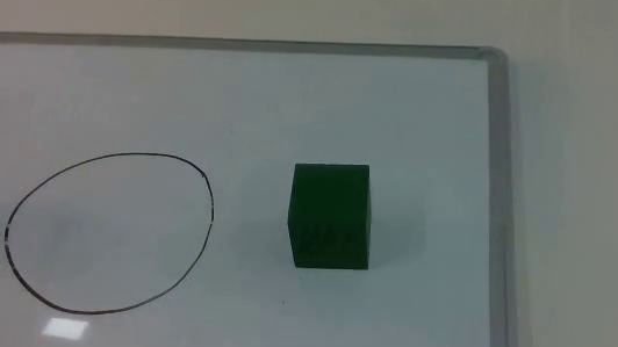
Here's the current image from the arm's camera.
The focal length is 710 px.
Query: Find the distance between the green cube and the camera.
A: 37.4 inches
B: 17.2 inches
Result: B: 17.2 inches
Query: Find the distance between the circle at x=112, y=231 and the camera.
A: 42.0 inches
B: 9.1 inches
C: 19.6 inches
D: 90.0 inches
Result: C: 19.6 inches
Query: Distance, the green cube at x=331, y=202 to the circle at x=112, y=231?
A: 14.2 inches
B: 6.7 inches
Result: B: 6.7 inches
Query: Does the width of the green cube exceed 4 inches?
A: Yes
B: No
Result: B: No
